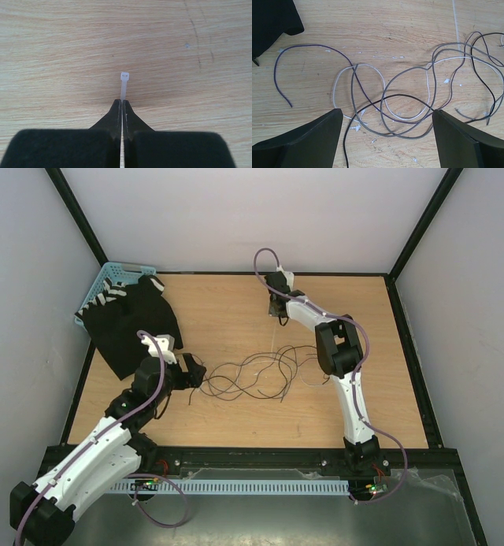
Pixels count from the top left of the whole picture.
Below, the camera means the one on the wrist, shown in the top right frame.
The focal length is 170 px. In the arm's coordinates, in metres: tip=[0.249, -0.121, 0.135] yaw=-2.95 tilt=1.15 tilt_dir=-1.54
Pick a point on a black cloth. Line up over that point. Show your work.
Black cloth: at (267, 14)
Going straight down, the gripper lands at: (354, 124)
Offset right in the image ≈ -0.130 m
Offset up in the image ≈ 0.142 m
Image right, in the arm's axes = (cos(yaw), sin(yaw)) = (cos(-2.95), sin(-2.95)) = (-0.982, -0.190)
Image up, in the arm's axes = (-sin(yaw), cos(yaw)) = (0.190, -0.982)
Move = offset right × image right + offset up × image up = -0.130 × (-0.982, -0.190) + 0.142 × (0.190, -0.982) = (0.155, -0.115) m
Goal = tip + move = (0.249, -0.121) + (0.155, -0.115) = (0.404, -0.236) m
Distance to move = √(0.155² + (-0.115)²) = 0.193 m
Lined up before the move (within 0.02 m)? 0.193 ≥ 0.02, so no
